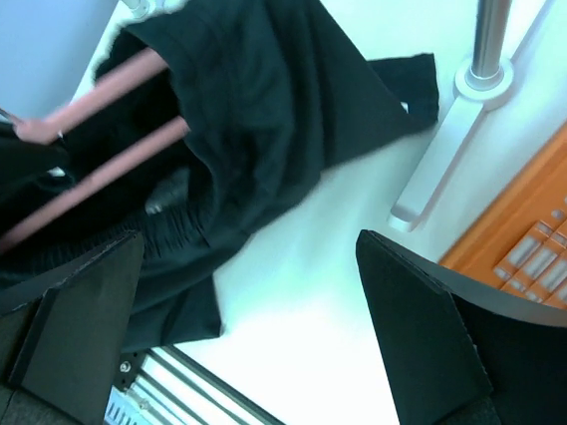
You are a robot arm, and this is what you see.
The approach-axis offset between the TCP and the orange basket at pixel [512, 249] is 11.5 cm.
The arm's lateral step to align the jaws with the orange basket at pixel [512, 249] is 25.6 cm right.
